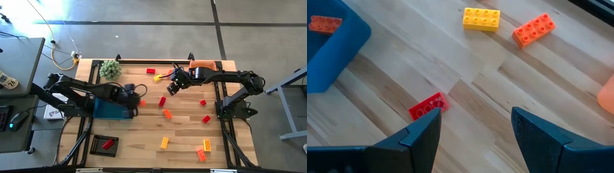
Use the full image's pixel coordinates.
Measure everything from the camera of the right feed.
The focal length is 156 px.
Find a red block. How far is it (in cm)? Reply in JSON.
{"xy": [429, 105], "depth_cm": 26.8}
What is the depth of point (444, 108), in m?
0.273
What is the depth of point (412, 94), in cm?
29.6
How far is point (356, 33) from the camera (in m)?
0.285
